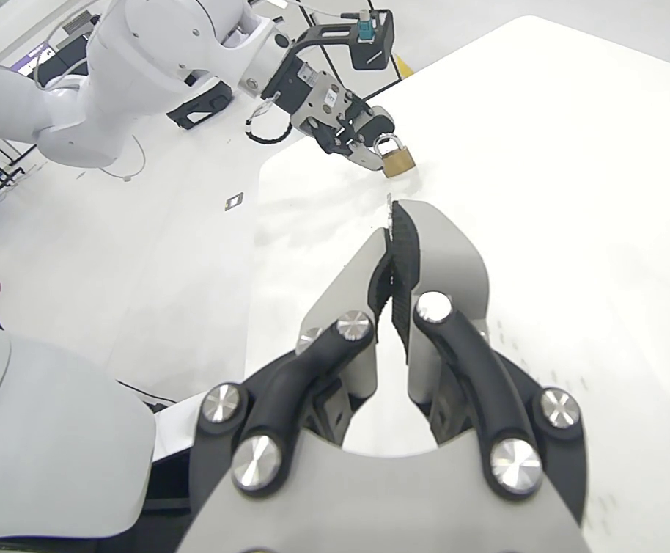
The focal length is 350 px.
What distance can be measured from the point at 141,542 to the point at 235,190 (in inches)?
77.48

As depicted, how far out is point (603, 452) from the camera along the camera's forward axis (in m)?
0.202

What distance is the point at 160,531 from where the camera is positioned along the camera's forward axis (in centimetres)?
72.3

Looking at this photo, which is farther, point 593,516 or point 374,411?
point 374,411

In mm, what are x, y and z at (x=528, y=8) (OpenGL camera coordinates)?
(1323, 1820, -1995)

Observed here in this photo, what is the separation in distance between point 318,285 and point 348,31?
0.274 m

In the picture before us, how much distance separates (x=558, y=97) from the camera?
0.392m

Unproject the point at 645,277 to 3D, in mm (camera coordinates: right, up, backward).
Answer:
(235, -3, -237)

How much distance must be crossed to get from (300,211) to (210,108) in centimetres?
346.6

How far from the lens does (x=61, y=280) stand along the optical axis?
9.230 feet

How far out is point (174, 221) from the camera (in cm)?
250.0

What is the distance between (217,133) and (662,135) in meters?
3.474

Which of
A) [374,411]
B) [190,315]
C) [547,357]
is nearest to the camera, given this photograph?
[547,357]

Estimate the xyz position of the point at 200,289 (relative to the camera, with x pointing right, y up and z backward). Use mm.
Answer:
(-664, -61, -1879)

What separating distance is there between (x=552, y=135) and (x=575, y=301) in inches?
8.78

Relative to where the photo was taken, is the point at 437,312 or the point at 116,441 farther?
the point at 116,441

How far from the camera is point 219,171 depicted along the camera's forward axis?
2.657m

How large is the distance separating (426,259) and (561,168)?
1.092ft

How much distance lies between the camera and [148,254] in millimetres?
2380

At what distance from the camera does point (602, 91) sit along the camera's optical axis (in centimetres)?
35.9

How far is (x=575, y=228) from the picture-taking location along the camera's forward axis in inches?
11.31

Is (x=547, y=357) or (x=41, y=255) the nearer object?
(x=547, y=357)

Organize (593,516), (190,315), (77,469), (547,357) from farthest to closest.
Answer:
1. (190,315)
2. (77,469)
3. (547,357)
4. (593,516)
